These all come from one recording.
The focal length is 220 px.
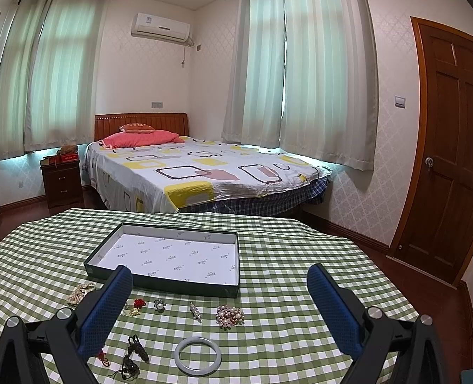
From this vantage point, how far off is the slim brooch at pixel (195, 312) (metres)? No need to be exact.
0.3 m.
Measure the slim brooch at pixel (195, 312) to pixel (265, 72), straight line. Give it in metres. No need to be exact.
2.2 m.
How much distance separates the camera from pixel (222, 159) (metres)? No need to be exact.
1.5 m.
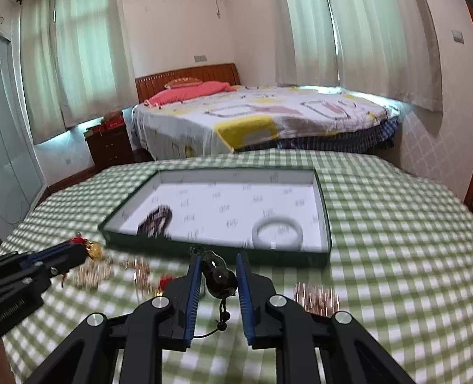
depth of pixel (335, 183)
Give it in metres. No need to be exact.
0.4 m.
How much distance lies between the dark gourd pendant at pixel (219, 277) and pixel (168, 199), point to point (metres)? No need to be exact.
0.3 m.
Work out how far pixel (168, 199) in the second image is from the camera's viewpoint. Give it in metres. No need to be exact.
0.4 m.
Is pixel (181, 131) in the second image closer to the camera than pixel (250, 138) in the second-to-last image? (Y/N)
Y.
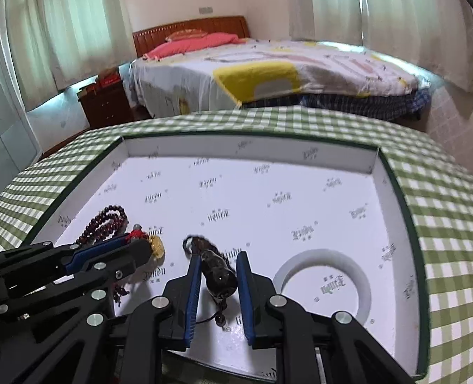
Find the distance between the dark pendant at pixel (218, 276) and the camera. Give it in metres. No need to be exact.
0.1 m.
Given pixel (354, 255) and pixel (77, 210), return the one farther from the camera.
Pixel (77, 210).
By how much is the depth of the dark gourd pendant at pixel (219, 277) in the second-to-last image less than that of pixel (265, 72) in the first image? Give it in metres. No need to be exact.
1.8 m.
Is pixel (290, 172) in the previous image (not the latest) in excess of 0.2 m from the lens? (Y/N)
Y.
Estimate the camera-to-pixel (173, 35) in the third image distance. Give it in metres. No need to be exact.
1.7 m.
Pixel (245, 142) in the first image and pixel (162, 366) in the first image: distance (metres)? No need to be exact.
2.2 m.
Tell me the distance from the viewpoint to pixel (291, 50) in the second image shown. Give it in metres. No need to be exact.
1.7 m.
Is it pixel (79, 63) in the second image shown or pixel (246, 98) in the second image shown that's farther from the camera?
Pixel (79, 63) in the second image shown.
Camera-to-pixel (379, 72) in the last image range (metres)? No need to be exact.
0.7 m.
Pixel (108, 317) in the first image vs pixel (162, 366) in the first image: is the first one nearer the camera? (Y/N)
Y.
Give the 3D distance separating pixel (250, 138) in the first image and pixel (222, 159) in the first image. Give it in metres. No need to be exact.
0.8 m.
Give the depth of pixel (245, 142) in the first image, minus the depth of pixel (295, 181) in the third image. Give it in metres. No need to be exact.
2.0 m.
